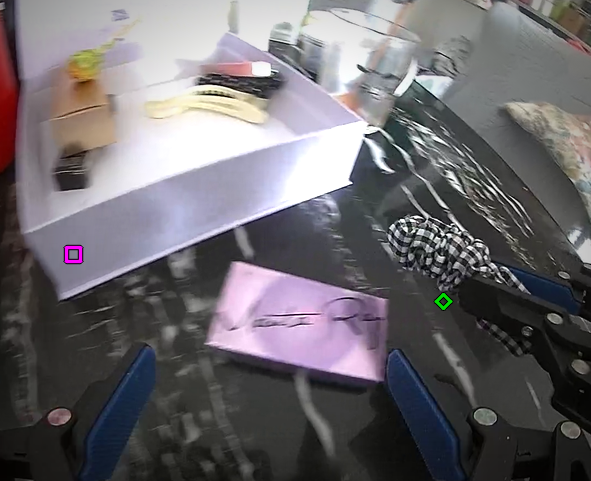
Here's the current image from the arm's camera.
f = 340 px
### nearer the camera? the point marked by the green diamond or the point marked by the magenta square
The point marked by the magenta square.

